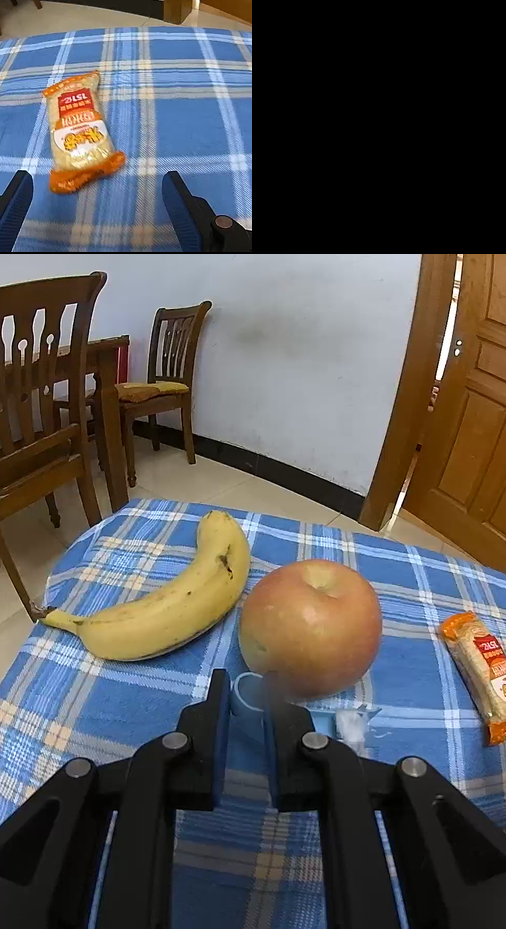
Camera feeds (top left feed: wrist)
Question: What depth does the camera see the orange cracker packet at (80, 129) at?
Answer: approx. 154 mm

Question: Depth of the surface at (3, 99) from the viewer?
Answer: approx. 204 mm

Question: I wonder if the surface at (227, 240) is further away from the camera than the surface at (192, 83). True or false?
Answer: false

